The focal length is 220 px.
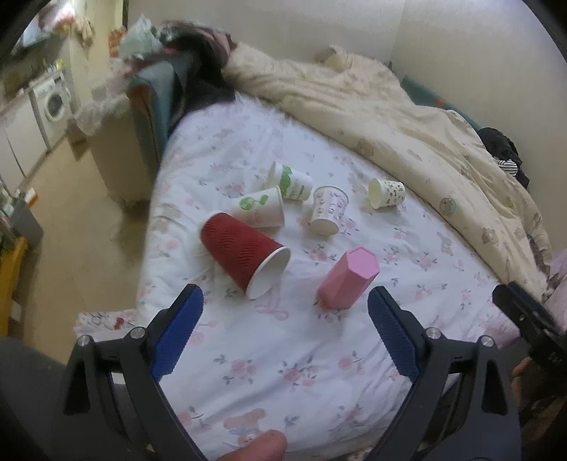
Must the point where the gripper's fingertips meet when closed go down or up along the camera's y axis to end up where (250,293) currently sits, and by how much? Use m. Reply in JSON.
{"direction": "down", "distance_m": 0.047}

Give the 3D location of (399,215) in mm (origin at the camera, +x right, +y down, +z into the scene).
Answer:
(268, -29, 463)

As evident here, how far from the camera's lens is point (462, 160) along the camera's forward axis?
0.574 meters

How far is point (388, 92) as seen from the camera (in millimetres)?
944

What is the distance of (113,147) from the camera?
0.581 m

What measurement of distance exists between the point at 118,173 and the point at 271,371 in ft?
2.974

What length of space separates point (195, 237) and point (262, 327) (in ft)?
0.579

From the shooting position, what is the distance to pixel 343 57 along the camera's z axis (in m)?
1.007

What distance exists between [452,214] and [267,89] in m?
0.775

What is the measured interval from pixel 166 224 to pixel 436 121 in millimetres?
1071

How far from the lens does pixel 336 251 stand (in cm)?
38.2

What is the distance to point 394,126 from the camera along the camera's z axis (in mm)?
695

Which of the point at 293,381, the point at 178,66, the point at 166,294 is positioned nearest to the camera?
the point at 293,381

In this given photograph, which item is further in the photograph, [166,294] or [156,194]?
[156,194]

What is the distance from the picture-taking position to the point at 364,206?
18.61 inches

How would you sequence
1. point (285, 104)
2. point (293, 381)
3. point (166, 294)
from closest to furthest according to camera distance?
point (293, 381)
point (166, 294)
point (285, 104)

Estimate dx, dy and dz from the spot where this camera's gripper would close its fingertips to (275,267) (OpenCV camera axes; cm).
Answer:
(-1.4, 2.4, 18.7)

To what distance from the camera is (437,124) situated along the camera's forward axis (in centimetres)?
71.4

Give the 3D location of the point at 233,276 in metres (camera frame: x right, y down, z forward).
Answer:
(-0.067, 0.064, 0.275)

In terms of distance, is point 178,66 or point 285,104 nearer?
point 178,66

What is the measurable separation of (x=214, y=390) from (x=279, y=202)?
0.937 feet

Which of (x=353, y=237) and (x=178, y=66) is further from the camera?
(x=178, y=66)

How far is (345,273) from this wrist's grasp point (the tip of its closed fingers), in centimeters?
15.8

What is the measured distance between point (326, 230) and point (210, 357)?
0.915 feet

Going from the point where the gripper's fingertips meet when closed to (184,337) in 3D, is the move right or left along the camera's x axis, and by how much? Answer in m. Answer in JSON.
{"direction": "left", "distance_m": 0.046}

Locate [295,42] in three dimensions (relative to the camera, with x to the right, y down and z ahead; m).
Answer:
(0.073, -1.299, 1.129)

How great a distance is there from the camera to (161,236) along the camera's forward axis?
0.321 metres
